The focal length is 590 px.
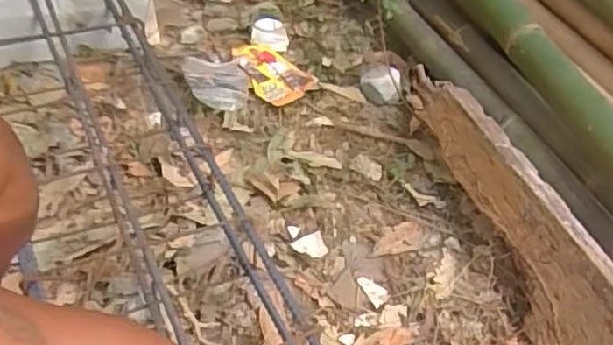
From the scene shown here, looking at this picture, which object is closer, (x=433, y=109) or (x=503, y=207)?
(x=503, y=207)

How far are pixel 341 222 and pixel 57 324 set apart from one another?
0.650m

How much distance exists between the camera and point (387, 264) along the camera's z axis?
893 millimetres

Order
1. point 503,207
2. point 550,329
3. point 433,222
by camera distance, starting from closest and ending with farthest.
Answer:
point 550,329 < point 503,207 < point 433,222

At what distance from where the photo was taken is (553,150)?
918mm

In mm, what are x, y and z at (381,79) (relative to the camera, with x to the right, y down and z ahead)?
(143, -174, 1100)

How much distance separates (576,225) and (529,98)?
0.280m

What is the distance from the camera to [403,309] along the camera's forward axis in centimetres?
82.0

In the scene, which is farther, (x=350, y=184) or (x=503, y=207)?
(x=350, y=184)

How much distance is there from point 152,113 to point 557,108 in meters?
0.677

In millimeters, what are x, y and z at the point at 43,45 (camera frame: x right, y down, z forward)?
(-427, -207, 1057)

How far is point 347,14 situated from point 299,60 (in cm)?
16.4

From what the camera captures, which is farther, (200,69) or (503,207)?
(200,69)

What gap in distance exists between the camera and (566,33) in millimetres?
984

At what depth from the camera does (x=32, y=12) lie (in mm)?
1069

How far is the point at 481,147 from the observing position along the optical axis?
2.838ft

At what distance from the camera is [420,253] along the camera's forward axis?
35.21 inches

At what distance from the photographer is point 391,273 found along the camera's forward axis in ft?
2.883

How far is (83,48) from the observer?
109.5 centimetres

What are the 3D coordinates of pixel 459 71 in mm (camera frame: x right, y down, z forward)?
(278, -183, 1045)

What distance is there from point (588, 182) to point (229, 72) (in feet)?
2.138

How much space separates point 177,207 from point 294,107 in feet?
0.974

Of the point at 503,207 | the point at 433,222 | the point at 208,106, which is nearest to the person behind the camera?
the point at 503,207
